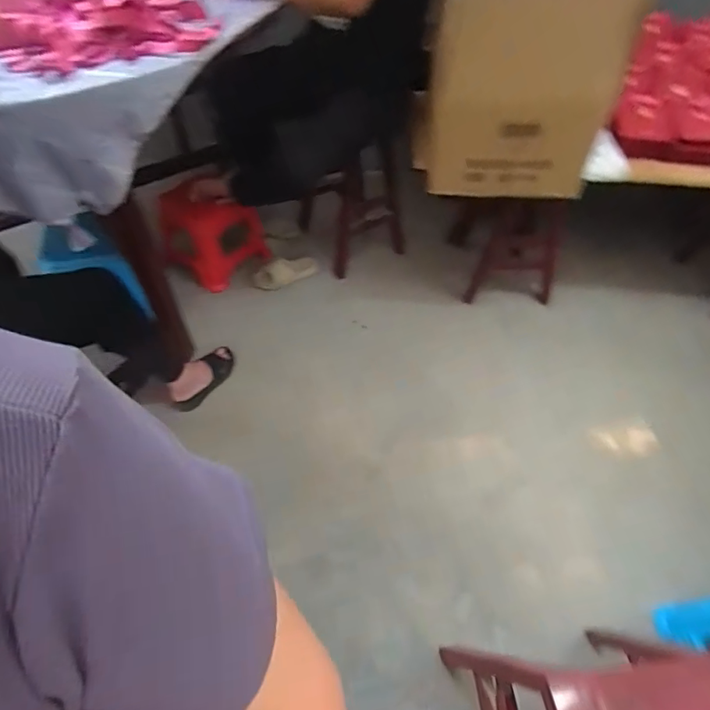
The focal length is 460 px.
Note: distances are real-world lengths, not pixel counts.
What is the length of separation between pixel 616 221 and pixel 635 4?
0.844 m

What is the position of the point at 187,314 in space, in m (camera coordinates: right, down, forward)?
(-0.519, -0.125, 1.425)

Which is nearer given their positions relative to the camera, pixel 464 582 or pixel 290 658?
pixel 290 658

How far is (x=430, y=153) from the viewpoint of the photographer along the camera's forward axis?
1.200m

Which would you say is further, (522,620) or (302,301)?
(302,301)

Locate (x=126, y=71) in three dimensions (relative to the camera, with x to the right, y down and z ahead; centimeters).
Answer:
(-38.1, -47.3, 77.0)

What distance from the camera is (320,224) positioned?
5.543 ft

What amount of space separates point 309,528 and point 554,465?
0.644 m

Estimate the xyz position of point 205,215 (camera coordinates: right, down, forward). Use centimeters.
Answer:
(-49.9, -46.6, 154.1)

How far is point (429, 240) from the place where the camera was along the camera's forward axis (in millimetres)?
1963

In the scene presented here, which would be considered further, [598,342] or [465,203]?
[465,203]

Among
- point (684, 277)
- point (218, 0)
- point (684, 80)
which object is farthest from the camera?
point (684, 277)

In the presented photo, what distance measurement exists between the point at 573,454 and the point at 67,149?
1242 millimetres

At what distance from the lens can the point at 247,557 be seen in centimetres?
21.8

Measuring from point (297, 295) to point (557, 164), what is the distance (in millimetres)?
895

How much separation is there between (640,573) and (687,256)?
3.789 feet

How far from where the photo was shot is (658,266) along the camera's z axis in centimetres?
165.5

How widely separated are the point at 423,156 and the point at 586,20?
46.7 centimetres

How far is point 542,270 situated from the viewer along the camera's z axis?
5.492 feet

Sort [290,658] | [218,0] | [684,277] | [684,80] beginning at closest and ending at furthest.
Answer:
[290,658], [218,0], [684,80], [684,277]

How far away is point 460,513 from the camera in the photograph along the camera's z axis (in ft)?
3.850

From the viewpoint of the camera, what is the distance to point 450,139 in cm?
112.4

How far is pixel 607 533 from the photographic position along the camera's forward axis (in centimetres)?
104.8
